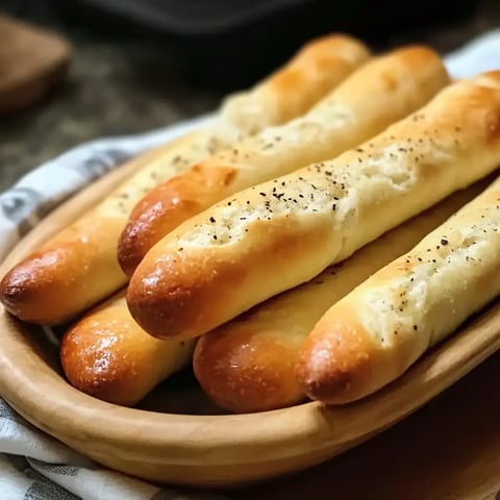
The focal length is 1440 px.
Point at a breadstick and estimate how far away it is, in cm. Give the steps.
Location: (290, 143)
Endpoints: (121, 236), (440, 61)
Size in the image = sqrt((440 - 121)^2 + (236 - 61)^2) = 364 px
Real size ≈ 14.0 cm
Distance from the camera = focal length * real size / size in the image = 1440 * 14.0 / 364 = 55.4 cm
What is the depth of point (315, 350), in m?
0.450
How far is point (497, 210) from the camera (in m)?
0.508
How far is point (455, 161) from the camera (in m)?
0.531
